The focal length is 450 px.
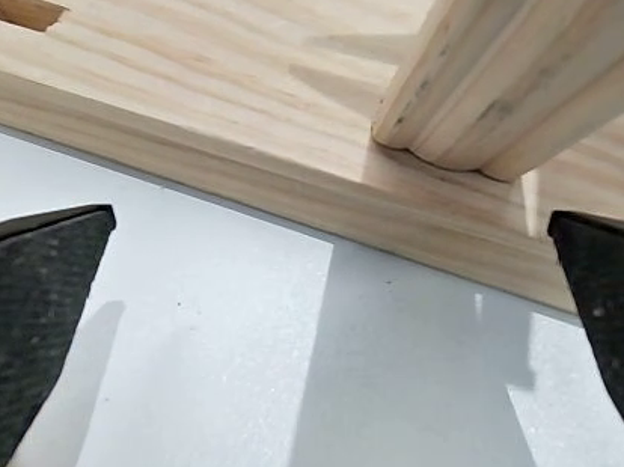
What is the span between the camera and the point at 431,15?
85 mm

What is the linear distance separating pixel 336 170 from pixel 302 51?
1.76 inches

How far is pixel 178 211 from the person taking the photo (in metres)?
0.137

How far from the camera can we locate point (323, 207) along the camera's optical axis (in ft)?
0.410

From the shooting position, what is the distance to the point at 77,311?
87 mm

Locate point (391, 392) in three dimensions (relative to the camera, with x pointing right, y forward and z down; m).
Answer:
(0.020, 0.115, 0.039)

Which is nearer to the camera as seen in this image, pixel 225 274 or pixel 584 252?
pixel 584 252

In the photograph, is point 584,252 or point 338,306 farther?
point 338,306

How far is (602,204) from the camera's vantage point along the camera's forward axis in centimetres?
11.3

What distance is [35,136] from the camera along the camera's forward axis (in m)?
0.148

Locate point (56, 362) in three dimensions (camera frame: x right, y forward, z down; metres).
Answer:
(-0.044, 0.082, 0.022)

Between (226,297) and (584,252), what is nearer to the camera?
(584,252)

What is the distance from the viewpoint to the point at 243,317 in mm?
122

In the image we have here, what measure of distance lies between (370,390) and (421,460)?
0.74 inches

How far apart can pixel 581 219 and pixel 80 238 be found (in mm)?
92

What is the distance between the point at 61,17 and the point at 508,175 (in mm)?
135

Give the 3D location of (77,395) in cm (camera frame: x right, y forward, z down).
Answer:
(-5.5, 11.2, 3.8)

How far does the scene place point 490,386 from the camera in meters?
0.116

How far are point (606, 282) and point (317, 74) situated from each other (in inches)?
3.54

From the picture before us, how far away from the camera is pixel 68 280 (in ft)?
0.276
